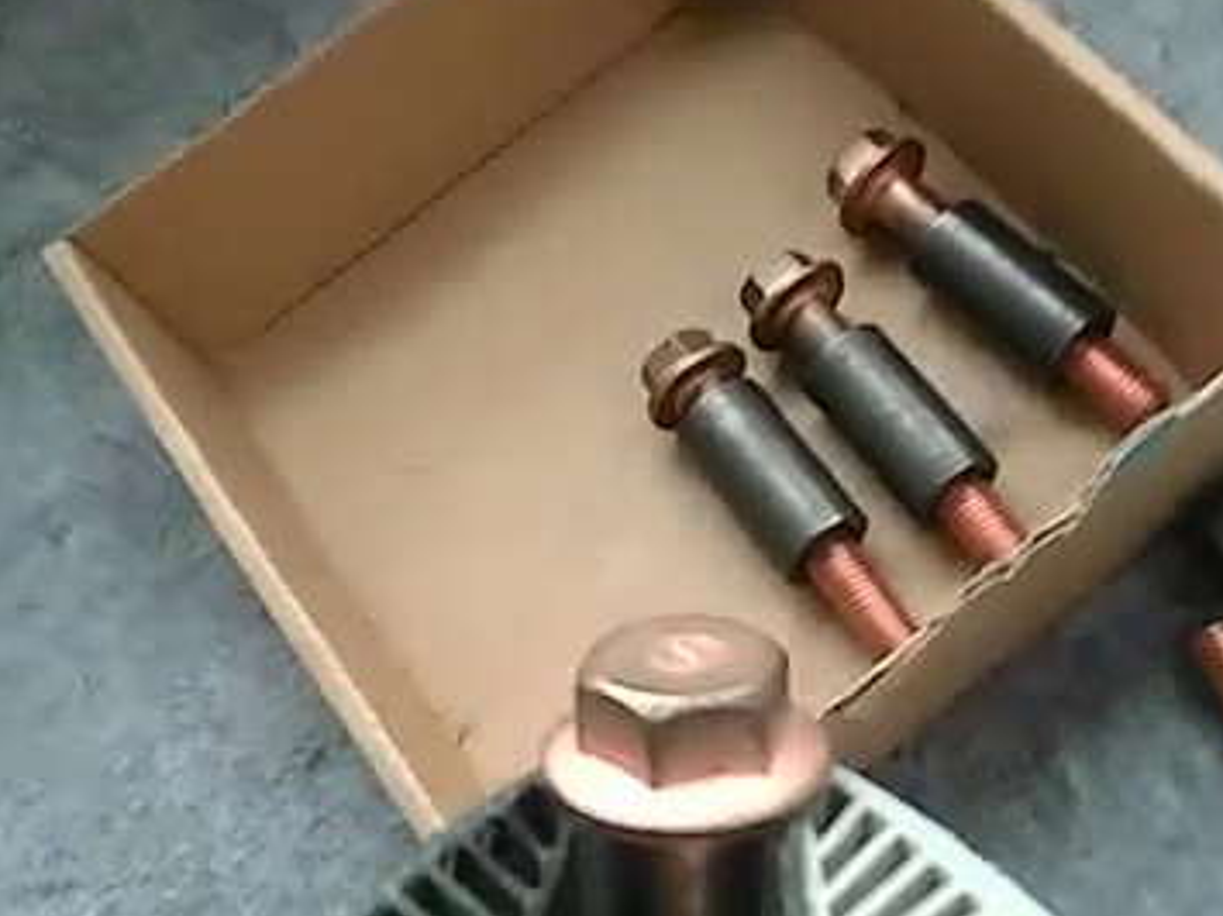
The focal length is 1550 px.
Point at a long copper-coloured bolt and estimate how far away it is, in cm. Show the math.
Location: (787, 497)
Endpoints: (744, 523), (818, 462)
Apparent span = sqrt((818 - 744)^2 + (523 - 462)^2) = 96 px
Real span ≈ 1.7 cm
Distance = focal length * real span / apparent span = 1550 * 1.7 / 96 = 27.4 cm
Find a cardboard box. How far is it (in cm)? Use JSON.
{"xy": [380, 308], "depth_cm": 31.4}
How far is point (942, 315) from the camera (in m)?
0.290
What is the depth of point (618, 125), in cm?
31.9
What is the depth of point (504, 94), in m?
0.311
